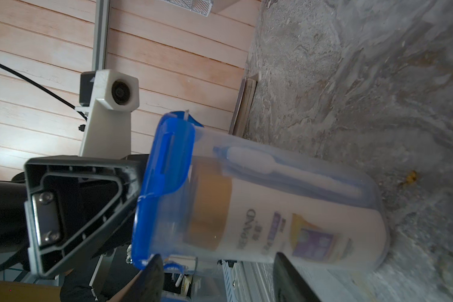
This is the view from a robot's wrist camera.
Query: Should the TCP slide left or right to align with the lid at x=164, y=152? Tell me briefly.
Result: Left for the lid at x=164, y=152.
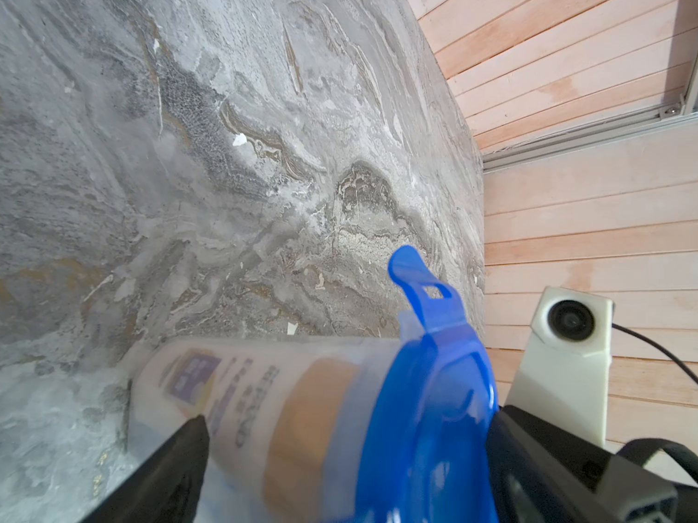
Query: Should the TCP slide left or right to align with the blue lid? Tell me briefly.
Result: Right for the blue lid.
